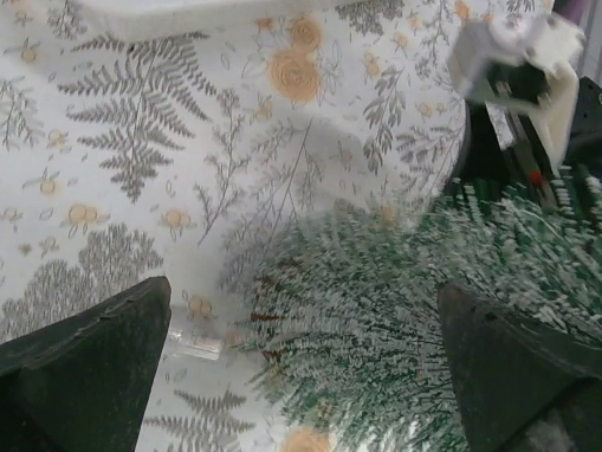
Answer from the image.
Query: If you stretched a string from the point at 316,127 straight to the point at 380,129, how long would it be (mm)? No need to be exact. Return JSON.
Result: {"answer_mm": 62}
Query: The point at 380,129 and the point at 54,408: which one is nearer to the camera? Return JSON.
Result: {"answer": "point at 54,408"}
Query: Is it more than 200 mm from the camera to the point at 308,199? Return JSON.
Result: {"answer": true}
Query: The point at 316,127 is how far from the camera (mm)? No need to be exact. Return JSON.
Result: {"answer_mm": 377}
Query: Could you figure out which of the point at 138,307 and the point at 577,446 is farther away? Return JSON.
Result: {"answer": "point at 138,307"}
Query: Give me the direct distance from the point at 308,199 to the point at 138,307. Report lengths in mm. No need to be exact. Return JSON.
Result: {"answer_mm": 249}
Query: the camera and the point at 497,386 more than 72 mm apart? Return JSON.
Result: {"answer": true}
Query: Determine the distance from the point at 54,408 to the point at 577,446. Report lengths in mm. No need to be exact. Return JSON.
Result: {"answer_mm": 89}
